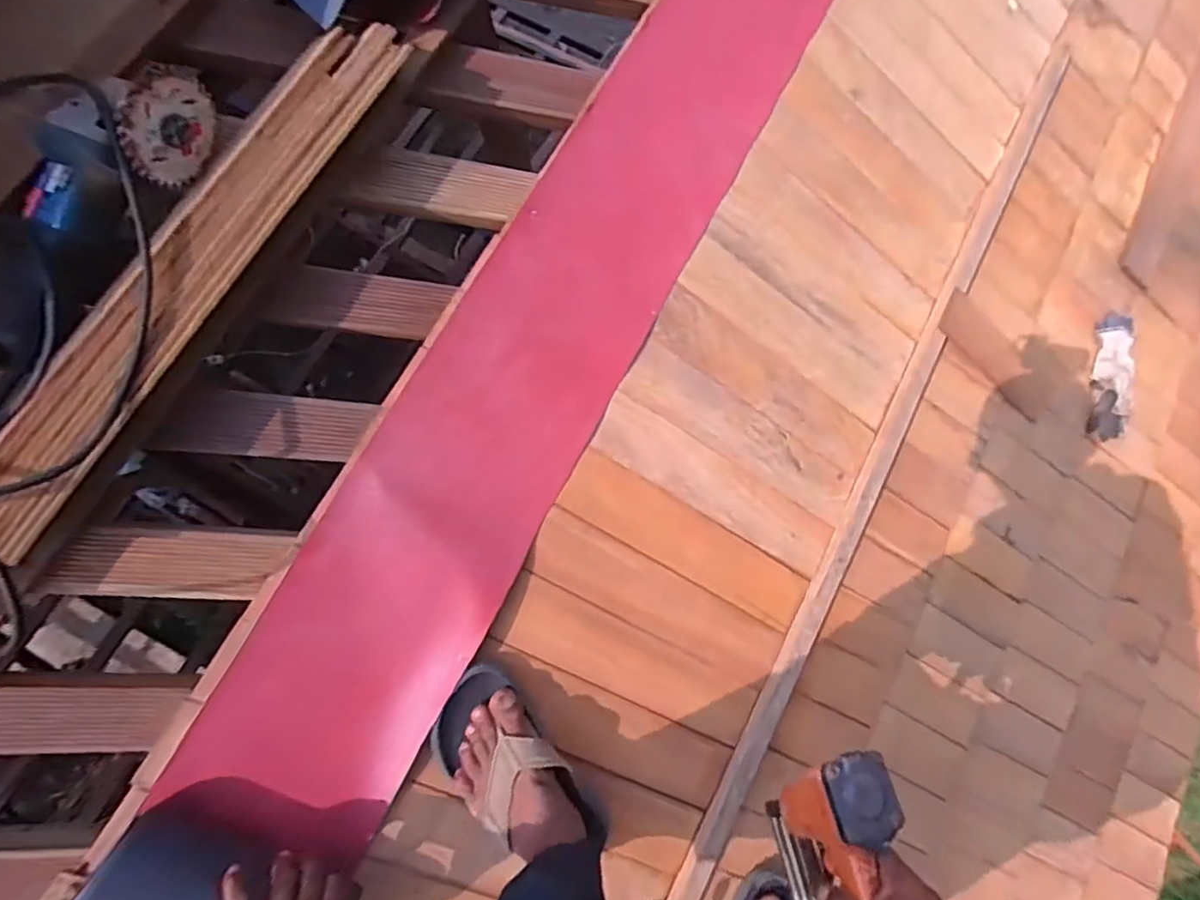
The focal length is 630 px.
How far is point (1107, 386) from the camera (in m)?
1.079
